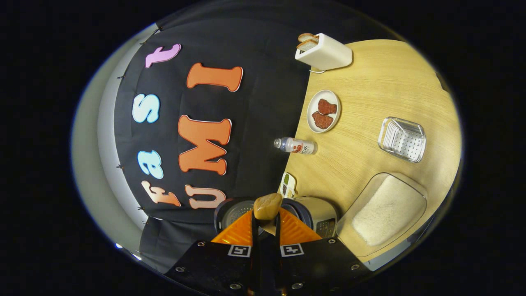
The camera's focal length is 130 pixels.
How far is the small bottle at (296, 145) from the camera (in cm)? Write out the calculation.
True span: about 18.9 cm
Opposite edges: (273, 143), (317, 148)
Span in the image = sqrt((317 - 273)^2 + (148 - 143)^2) = 44 px
Depth = focal length * true span / span in the image = 130 * 18.9 / 44 = 55.8 cm
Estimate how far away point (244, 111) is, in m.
0.67
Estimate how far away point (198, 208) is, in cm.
89.3
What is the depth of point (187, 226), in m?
0.85
